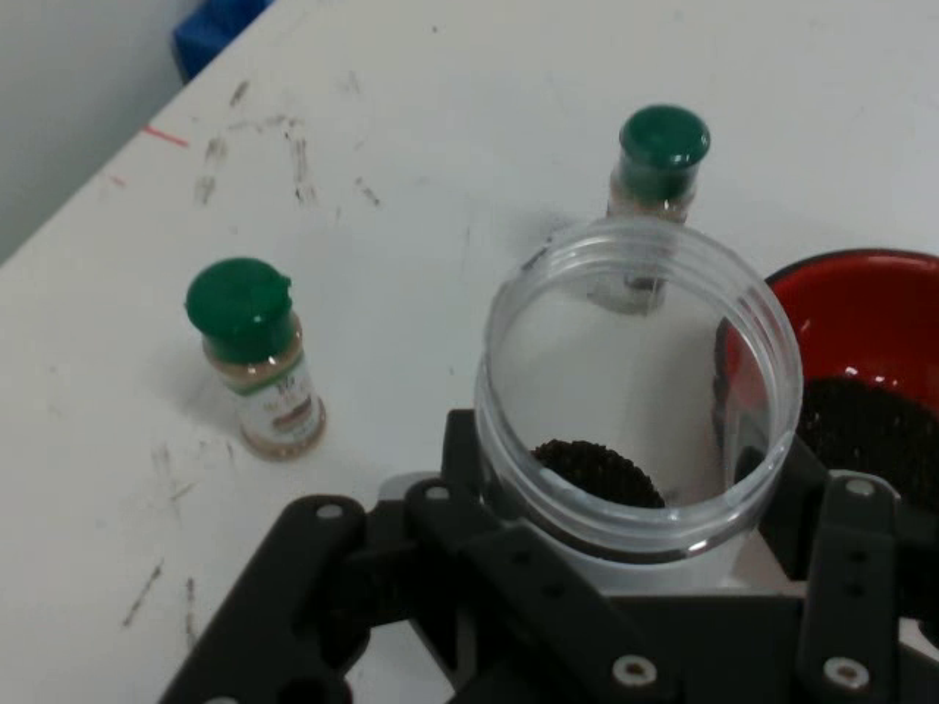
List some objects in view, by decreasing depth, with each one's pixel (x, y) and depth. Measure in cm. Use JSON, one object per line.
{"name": "blue object", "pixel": [203, 35], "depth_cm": 69.7}
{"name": "red bowl", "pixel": [870, 316], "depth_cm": 39.0}
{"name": "spice bottle", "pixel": [662, 147], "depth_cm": 35.8}
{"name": "spice bottle", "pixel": [242, 311], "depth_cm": 31.7}

